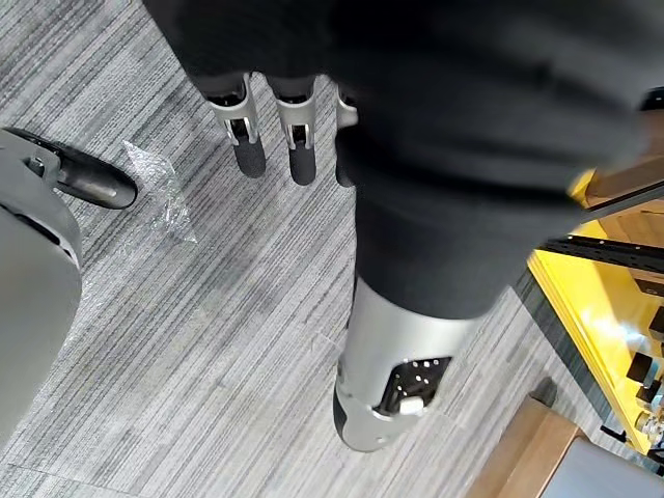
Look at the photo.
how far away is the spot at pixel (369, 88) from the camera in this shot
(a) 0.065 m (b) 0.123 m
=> (a)
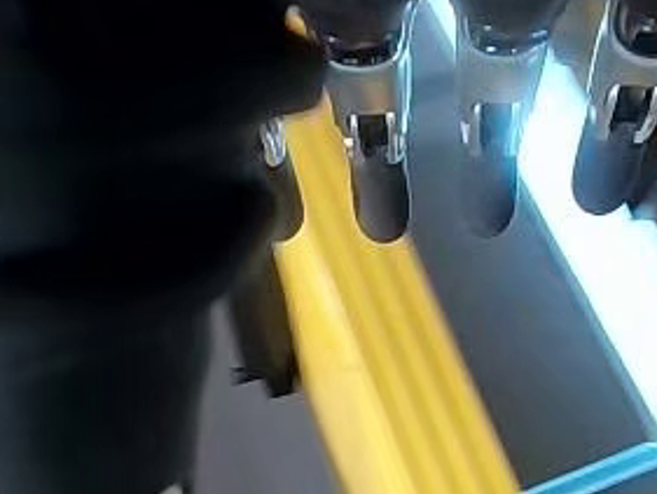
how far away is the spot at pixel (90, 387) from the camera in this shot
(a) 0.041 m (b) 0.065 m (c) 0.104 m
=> (b)
